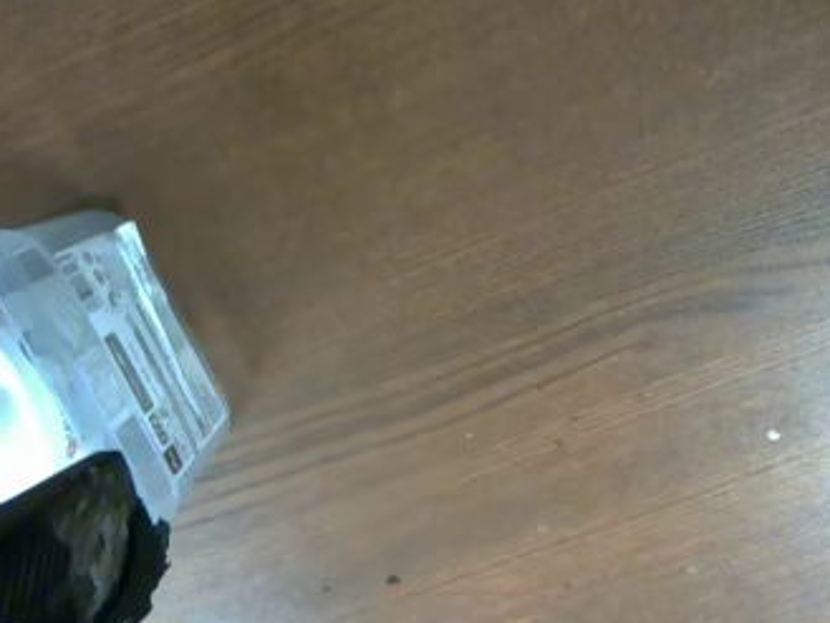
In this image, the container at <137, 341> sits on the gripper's left.
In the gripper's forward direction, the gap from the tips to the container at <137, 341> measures 0.181 meters.
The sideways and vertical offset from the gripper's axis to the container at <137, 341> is 0.148 meters left and 0.104 meters down.
